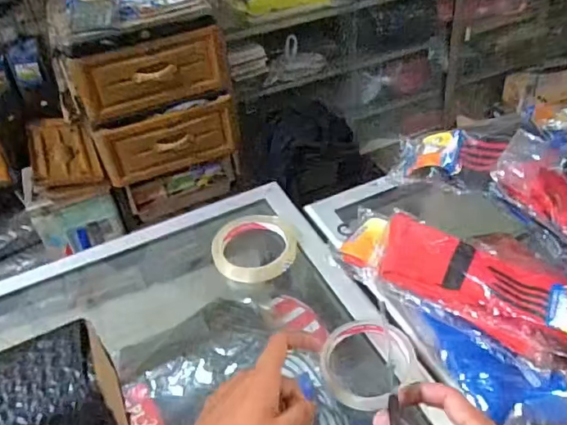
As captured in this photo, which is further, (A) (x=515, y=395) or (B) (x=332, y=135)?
(B) (x=332, y=135)

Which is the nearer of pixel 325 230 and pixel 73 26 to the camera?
pixel 325 230

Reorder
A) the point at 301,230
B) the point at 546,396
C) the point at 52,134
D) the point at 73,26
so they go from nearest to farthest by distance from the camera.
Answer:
1. the point at 546,396
2. the point at 301,230
3. the point at 73,26
4. the point at 52,134

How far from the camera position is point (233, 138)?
1815mm

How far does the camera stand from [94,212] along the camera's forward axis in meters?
1.707

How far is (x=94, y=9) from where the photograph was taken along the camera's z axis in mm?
1451

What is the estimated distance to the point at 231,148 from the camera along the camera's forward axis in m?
1.792

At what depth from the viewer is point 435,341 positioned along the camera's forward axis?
1.714 feet

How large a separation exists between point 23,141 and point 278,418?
5.547 feet

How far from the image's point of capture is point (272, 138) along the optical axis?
6.048 feet

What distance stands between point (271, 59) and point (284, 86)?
0.106 meters

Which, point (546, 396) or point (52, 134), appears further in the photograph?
point (52, 134)

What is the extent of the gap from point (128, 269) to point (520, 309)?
1773 mm

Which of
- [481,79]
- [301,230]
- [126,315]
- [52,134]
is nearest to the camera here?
[301,230]

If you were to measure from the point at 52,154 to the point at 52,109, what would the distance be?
0.236m

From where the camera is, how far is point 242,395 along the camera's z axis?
41.4 cm

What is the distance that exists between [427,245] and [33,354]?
0.397 metres

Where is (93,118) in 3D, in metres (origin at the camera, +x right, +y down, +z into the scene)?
(-0.545, -0.271, 1.542)

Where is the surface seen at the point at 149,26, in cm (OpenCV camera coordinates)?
(-36.4, -50.6, 145.7)

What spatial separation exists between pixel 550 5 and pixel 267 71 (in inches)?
56.16

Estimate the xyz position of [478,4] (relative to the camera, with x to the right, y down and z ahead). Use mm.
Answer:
(778, -828, 2088)

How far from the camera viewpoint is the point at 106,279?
6.885ft

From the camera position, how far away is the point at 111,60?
1460 mm
